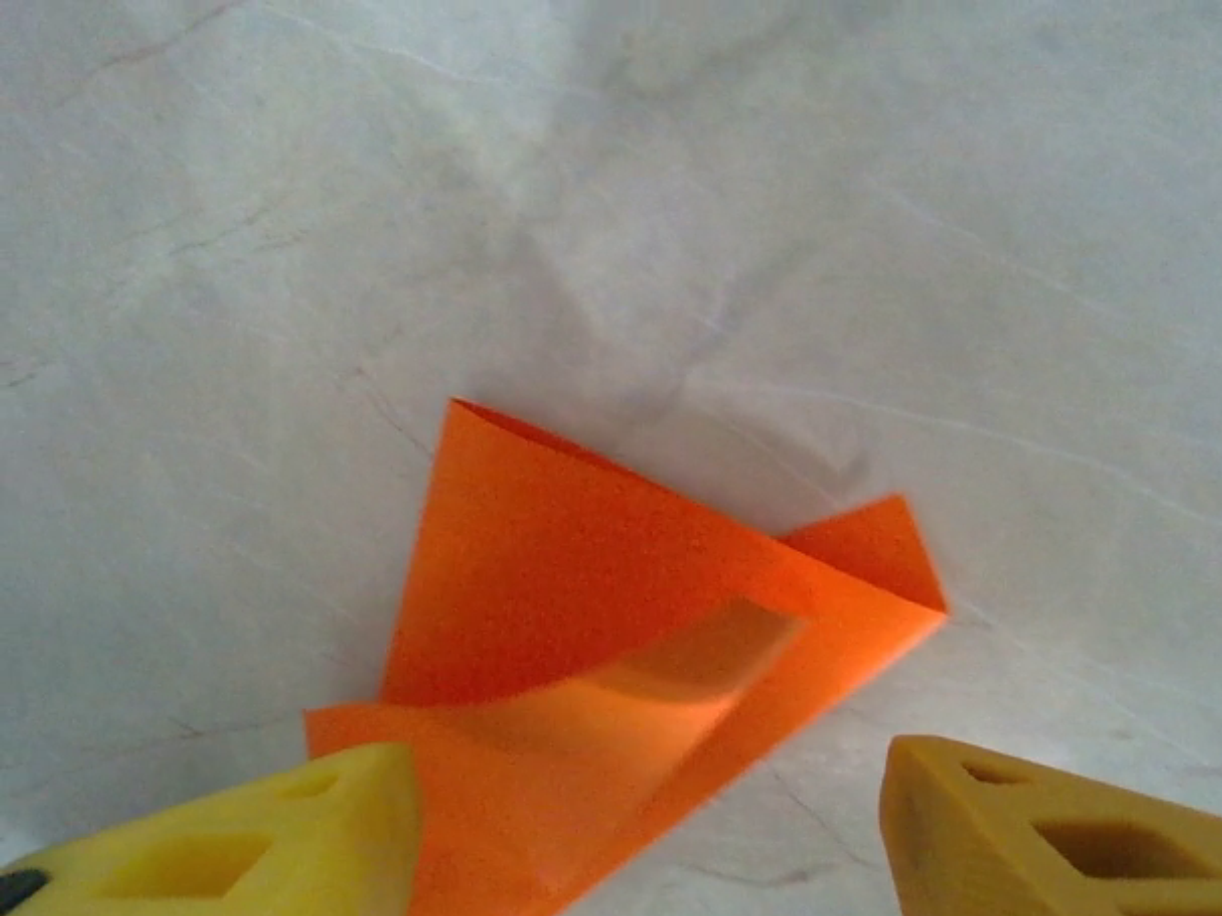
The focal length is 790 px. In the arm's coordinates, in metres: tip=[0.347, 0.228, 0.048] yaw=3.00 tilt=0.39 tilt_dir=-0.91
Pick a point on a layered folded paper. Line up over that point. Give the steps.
Layered folded paper: pixel (584, 584)
Spot straight below the gripper: (702, 677)
Offset right in the image ≈ -0.019 m
Offset up in the image ≈ 0.012 m
Image right, in the arm's axes = (cos(yaw), sin(yaw)) = (cos(3.00), sin(3.00)) = (-0.990, 0.141)
Image up, in the arm's axes = (-sin(yaw), cos(yaw)) = (-0.141, -0.990)
Move = offset right * image right + offset up * image up = -0.019 * (-0.990, 0.141) + 0.012 * (-0.141, -0.990) = (0.017, -0.015) m
Target = tip + move = (0.347, 0.228) + (0.017, -0.015) = (0.364, 0.213) m
Distance to move = sqrt(0.017^2 + (-0.015)^2) = 0.023 m
Lined up before moving (within 0.02 m)? 0.023 >= 0.02, so no
